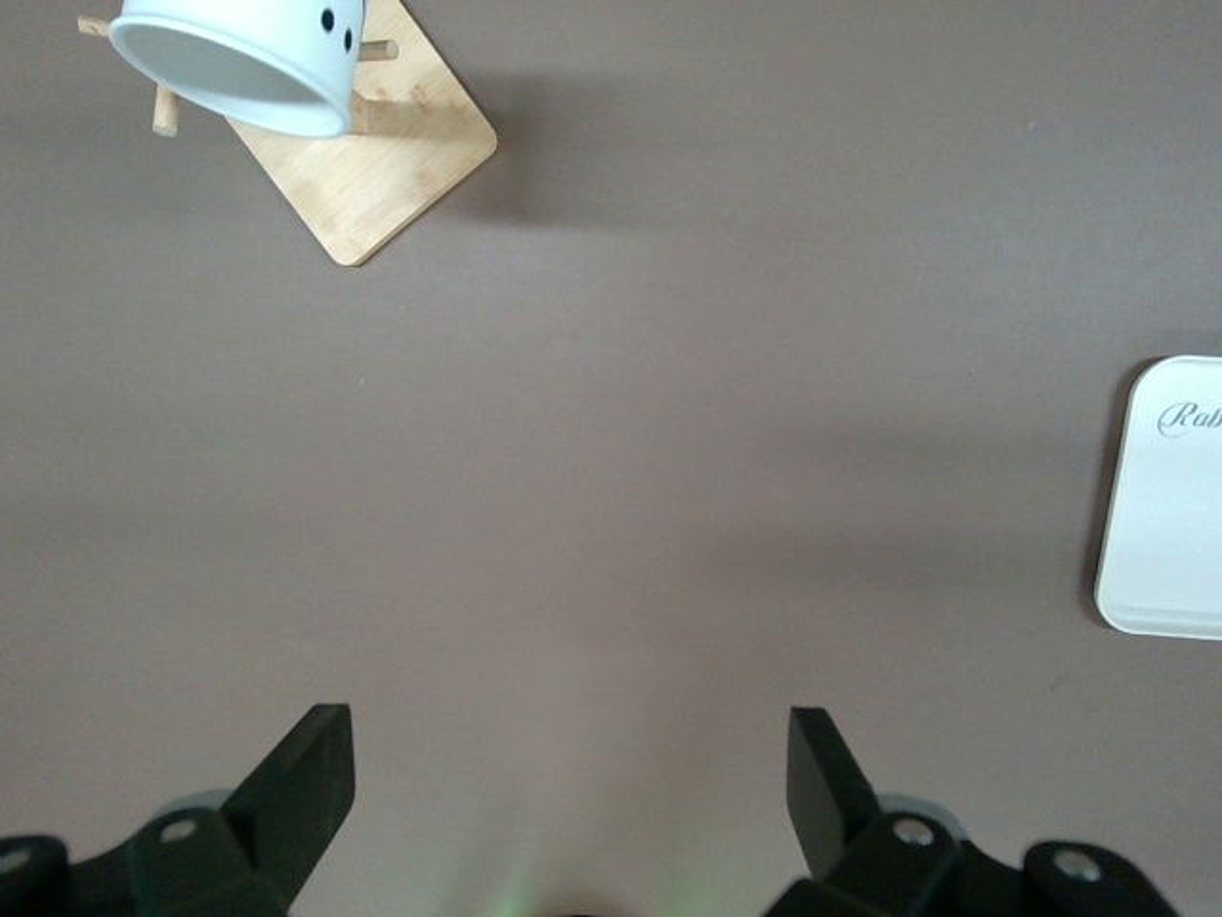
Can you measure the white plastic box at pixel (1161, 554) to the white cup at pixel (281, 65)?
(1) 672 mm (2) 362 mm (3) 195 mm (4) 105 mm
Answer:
(1) 672 mm
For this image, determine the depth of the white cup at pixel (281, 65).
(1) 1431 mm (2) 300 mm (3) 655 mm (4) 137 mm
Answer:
(2) 300 mm
